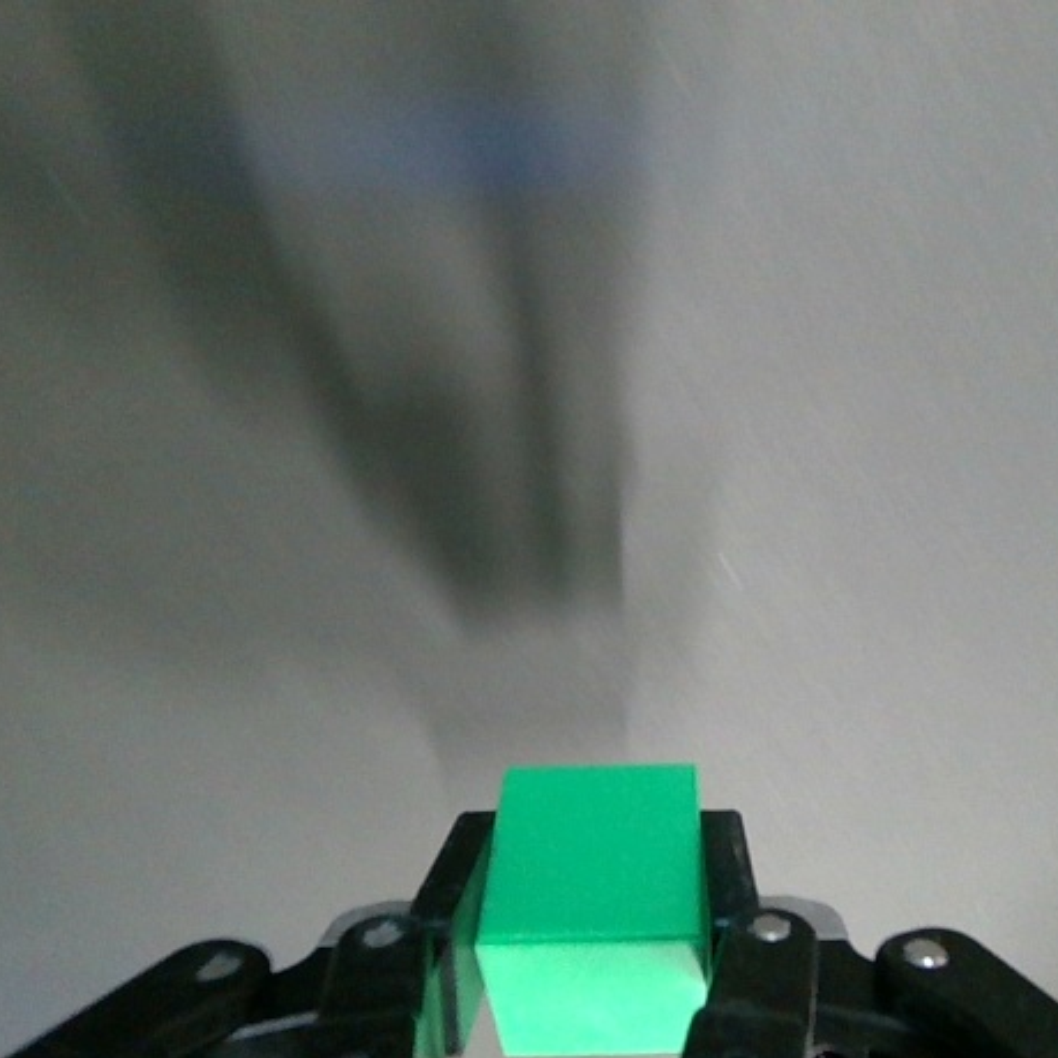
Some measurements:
gripper opening for the green cube:
34 mm
